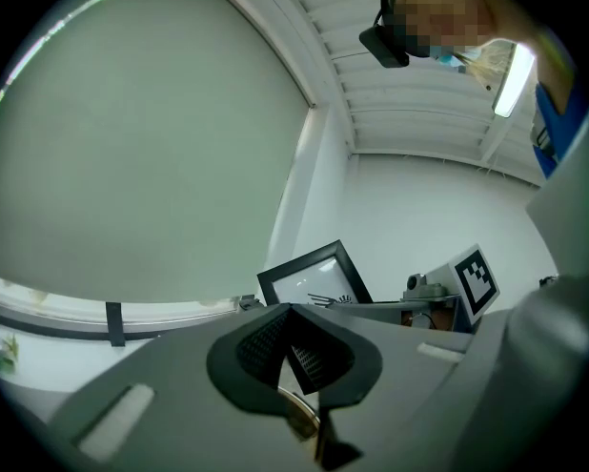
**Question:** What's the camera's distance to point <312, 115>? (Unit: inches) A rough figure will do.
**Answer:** I'd estimate 52 inches.

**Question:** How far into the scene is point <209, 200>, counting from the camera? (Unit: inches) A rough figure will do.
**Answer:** Around 27 inches.

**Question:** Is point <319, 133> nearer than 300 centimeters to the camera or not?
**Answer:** yes

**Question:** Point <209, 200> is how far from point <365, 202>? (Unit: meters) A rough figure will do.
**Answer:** Roughly 2.00 meters in a straight line.

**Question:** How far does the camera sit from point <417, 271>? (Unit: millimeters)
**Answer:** I'd say 1524 millimeters.

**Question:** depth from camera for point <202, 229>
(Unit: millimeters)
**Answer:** Point <202, 229> sits about 682 millimeters away.

